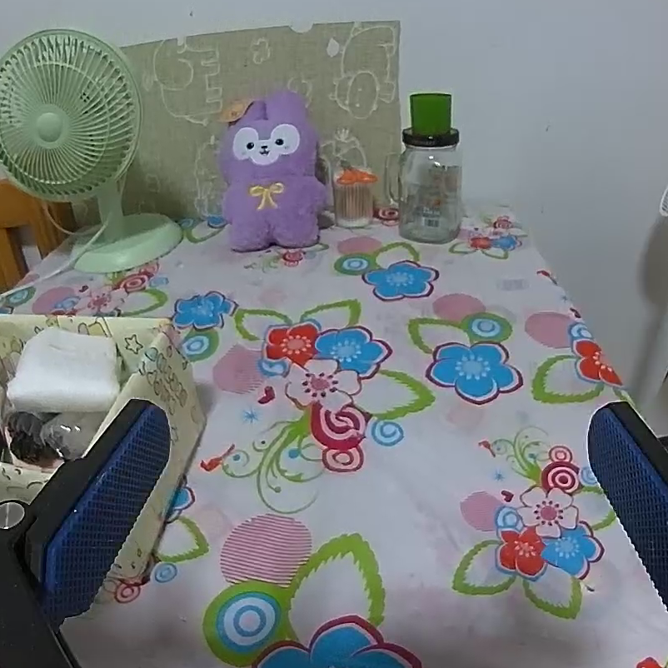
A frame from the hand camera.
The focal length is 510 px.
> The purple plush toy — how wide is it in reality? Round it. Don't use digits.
thirteen centimetres
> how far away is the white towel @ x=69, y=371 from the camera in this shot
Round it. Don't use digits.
twenty-six centimetres
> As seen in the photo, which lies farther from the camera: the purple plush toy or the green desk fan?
the purple plush toy
